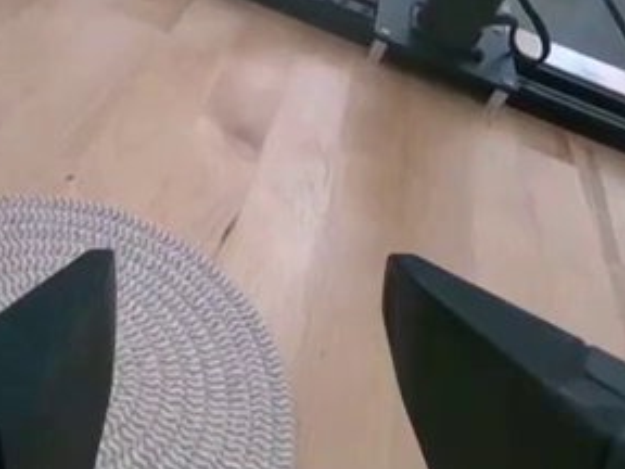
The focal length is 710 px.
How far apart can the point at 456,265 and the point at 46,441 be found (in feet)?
1.257

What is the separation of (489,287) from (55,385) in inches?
15.19

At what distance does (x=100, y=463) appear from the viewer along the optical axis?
252mm

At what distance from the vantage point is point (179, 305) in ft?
1.044

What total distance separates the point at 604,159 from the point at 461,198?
19.2 centimetres

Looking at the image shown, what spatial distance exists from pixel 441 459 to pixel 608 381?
29 millimetres

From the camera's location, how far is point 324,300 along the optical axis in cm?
37.0

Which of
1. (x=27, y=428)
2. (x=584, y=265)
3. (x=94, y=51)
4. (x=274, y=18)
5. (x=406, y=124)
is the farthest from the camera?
(x=274, y=18)

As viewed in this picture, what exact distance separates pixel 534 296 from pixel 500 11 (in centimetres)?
26.7

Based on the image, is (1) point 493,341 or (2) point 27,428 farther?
(1) point 493,341

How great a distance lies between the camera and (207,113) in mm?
448

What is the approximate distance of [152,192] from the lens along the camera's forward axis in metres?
0.375

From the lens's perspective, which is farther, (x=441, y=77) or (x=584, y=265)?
(x=441, y=77)

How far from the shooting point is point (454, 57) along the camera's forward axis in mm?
600

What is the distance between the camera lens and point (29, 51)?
0.423 m

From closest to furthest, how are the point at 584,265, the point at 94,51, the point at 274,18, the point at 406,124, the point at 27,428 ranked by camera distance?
the point at 27,428
the point at 94,51
the point at 584,265
the point at 406,124
the point at 274,18

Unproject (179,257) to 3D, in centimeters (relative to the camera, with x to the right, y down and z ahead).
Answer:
(-6.5, 1.1, 33.9)

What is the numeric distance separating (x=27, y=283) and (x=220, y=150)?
166 mm

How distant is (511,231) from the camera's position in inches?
19.10

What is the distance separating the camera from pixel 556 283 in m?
0.462

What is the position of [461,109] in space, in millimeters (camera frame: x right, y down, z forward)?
(117, -102, 590)

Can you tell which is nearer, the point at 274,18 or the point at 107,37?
the point at 107,37

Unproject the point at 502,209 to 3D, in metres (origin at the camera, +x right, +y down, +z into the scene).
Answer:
(0.124, -0.018, 0.501)
